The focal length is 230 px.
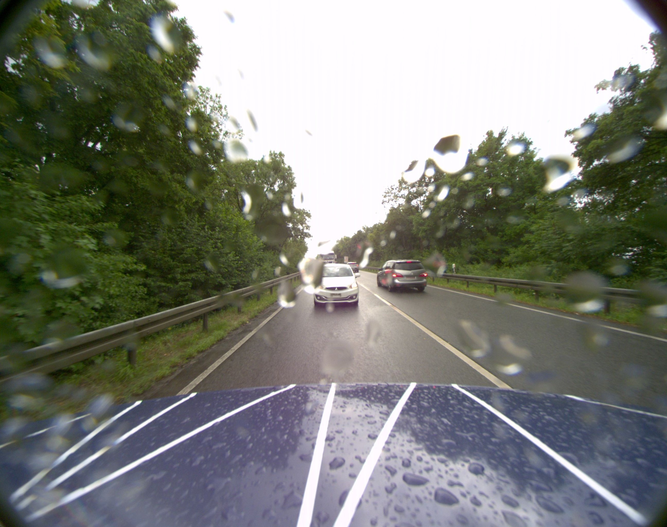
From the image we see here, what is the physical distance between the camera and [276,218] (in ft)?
67.5

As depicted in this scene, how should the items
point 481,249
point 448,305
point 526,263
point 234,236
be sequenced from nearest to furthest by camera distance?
point 448,305, point 234,236, point 526,263, point 481,249

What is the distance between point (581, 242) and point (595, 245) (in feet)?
2.36

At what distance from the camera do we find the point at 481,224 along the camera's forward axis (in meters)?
16.4

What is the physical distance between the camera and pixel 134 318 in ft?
20.2

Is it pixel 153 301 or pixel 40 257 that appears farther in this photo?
pixel 153 301

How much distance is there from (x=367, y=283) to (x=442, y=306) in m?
9.37

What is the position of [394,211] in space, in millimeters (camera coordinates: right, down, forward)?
(8448, -7753, 33125)

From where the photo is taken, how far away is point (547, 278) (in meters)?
10.4

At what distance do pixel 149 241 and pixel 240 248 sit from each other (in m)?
3.19

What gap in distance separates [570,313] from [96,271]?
11.3 m

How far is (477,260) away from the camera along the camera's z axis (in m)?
17.2

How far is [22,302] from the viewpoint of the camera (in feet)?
10.0

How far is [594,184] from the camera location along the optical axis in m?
8.59

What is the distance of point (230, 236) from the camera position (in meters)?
9.81

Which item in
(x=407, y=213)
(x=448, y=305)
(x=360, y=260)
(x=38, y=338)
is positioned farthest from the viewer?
(x=360, y=260)

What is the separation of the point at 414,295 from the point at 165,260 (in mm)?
9952

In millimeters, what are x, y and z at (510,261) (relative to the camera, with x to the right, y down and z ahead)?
(10359, -268, 13802)

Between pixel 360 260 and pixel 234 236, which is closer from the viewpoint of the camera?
pixel 234 236

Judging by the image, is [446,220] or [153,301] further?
[446,220]

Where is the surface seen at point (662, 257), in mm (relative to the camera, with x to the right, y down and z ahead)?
(10144, -277, 7255)

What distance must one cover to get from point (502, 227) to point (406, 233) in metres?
18.1

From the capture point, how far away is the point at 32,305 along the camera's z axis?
3.15 meters
